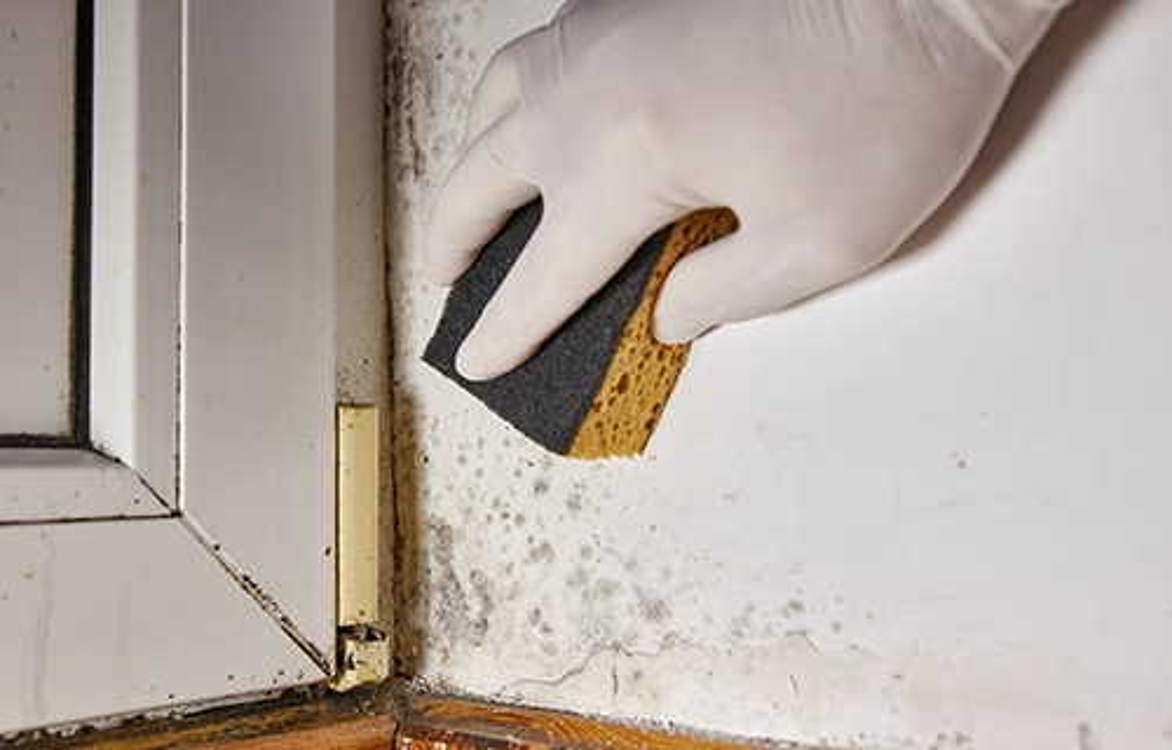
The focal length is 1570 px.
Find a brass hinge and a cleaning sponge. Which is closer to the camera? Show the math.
Brass hinge: at (359, 551), depth ≈ 52.7 cm
Cleaning sponge: at (587, 352), depth ≈ 44.4 cm
Comparison: 44.4 < 52.7
Closer: cleaning sponge
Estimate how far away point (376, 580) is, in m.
0.533
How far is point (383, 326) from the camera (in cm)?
55.8
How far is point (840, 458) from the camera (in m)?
0.435
